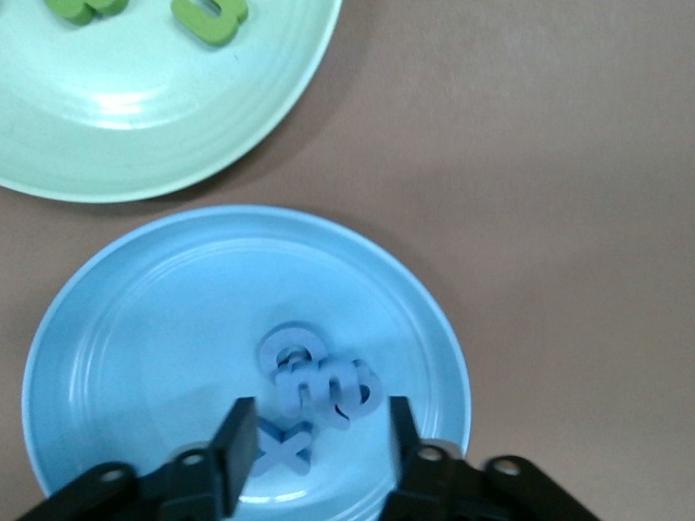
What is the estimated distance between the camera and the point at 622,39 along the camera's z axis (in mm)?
191

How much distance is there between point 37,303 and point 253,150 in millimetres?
130

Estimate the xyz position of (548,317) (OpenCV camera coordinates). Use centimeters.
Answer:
(10.3, 2.9, 21.6)

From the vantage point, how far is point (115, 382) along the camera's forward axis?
20.3 cm

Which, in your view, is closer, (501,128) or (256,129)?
(256,129)

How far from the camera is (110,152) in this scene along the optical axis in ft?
0.599

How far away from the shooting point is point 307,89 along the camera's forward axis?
189 mm

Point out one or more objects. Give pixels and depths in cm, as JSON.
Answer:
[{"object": "blue letters", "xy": [320, 386], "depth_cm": 19.6}, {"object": "blue plate", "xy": [131, 358], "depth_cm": 20.3}]

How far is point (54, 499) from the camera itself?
9.7 centimetres

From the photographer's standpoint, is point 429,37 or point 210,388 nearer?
point 429,37

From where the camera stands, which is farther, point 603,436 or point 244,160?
point 603,436

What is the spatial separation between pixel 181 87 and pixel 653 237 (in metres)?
0.238

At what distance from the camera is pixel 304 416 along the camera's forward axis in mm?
210

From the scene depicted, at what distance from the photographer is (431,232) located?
0.674ft

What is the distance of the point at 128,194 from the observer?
0.172 metres

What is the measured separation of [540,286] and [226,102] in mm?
175

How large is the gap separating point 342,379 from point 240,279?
0.067 m

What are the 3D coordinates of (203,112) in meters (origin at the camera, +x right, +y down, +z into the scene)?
(-0.065, -0.067, 0.186)
